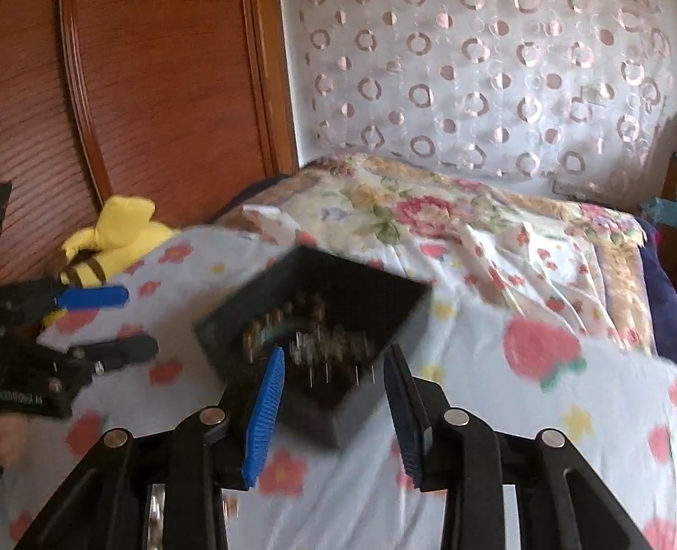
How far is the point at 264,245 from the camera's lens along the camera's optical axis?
1.315 feet

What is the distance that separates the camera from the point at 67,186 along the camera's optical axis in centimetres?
61.2

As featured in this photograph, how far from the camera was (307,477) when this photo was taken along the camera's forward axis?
17.8cm

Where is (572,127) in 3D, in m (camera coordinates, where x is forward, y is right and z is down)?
(1.329, 1.280, -0.799)

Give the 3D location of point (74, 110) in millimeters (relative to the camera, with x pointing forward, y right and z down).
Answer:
(536, -647, -403)

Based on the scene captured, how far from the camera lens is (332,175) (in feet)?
3.921

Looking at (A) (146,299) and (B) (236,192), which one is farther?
(B) (236,192)

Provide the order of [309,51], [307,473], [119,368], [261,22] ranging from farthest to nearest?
1. [309,51]
2. [261,22]
3. [307,473]
4. [119,368]

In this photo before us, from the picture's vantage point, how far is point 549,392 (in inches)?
7.97

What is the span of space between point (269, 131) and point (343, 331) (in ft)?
3.898

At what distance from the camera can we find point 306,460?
18.8cm

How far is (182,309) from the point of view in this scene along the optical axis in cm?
31.7

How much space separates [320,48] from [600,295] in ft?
6.592

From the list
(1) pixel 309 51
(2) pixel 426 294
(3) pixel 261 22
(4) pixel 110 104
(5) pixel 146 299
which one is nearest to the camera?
(2) pixel 426 294

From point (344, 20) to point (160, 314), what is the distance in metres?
2.024

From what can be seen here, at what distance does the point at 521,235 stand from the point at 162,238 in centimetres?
90.2

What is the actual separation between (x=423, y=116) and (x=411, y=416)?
1.983 meters

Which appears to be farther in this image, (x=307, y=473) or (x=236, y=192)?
(x=236, y=192)

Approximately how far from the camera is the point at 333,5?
4.973 feet

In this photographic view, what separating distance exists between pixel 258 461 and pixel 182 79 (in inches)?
42.66

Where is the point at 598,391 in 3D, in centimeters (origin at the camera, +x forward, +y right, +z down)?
(19.2, 20.9, 9.4)

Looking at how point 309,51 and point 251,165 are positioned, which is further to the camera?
point 309,51

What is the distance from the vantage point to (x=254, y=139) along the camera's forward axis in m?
1.178
